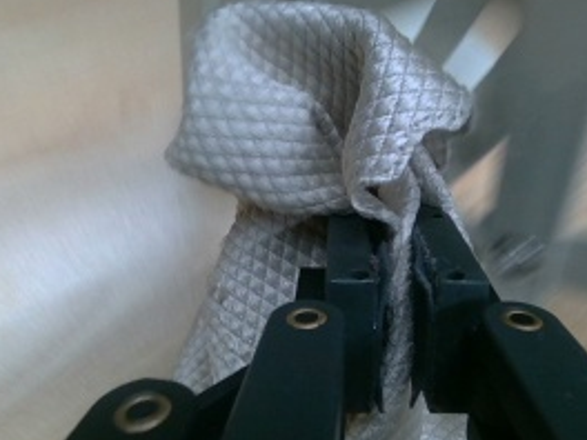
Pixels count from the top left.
Report the point-to-point distance between the spot at (274, 105) and the quilted grey cloth seen at (310, 116). Use cm.
around 0.8 centimetres
What depth would a depth sensor at the camera report for the quilted grey cloth seen at (310, 116)? Use cm.
around 9.9 centimetres
I'm wondering how far the spot at (34, 212) is from the spot at (38, 290). Use cm.
around 2.7 centimetres
distance camera the spot at (274, 105)
Use cm.
around 9.9 centimetres
30 centimetres — is the spot at (163, 165) closer than that to the camera?
yes
Tell me how far into the scene the spot at (38, 290) sits, measured from the camera. Use cm.
around 16.1 centimetres
is the camera less than 30 centimetres away from the spot at (38, 107)
yes
